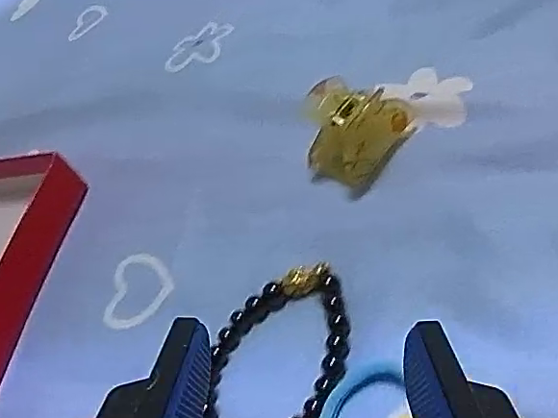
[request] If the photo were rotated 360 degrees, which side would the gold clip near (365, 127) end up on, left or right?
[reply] right
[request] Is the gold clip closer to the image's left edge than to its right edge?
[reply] no
